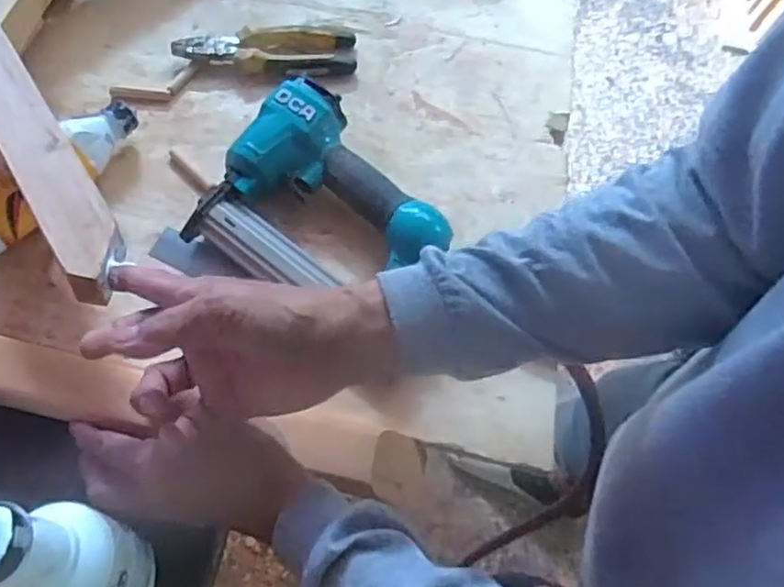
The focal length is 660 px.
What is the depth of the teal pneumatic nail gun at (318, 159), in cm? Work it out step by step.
Opposite edges: (245, 128), (446, 249)
Physical size across the line of sight ≈ 19.1 cm
Size in the image = √((446 - 245)² + (249 - 128)²) = 235 px
Depth = focal length × physical size / size in the image = 660 × 19.1 / 235 = 53.6 cm
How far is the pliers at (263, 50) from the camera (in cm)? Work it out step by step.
Opposite edges: (170, 44), (356, 53)
Physical size across the line of sight ≈ 18.5 cm
Size in the image = √((356 - 170)² + (53 - 44)²) = 186 px
Depth = focal length × physical size / size in the image = 660 × 18.5 / 186 = 65.6 cm
